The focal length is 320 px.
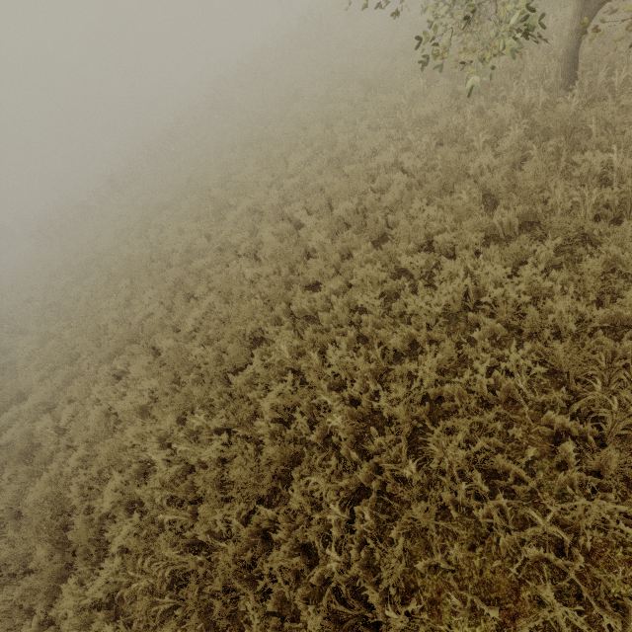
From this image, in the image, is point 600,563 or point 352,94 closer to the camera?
point 600,563

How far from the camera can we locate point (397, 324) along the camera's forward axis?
17.5 feet

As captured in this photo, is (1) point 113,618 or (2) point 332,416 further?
(1) point 113,618

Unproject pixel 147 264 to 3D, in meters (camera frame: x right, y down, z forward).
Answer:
(-6.42, -1.98, 12.05)

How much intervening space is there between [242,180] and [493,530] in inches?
506

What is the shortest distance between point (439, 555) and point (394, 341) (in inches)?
105

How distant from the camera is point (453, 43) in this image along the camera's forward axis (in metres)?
10.4

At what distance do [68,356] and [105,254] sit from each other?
7923mm

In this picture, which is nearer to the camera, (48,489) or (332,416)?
(332,416)

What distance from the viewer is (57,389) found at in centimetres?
938

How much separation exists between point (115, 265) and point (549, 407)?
15510mm

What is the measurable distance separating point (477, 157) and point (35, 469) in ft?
37.2

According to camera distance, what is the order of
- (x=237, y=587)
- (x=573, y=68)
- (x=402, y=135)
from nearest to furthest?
(x=237, y=587) → (x=573, y=68) → (x=402, y=135)

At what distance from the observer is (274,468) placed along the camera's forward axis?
13.6ft

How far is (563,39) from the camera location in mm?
7238

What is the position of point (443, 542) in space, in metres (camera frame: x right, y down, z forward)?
(1.36, 2.41, 3.36)

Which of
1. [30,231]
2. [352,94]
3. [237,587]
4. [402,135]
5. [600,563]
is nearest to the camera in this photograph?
[600,563]

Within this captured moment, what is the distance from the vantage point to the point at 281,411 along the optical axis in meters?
5.13

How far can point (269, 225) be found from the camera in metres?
8.71

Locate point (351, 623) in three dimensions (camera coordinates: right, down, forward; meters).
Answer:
(0.34, 2.96, 3.04)

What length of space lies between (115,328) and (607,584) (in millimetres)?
11540
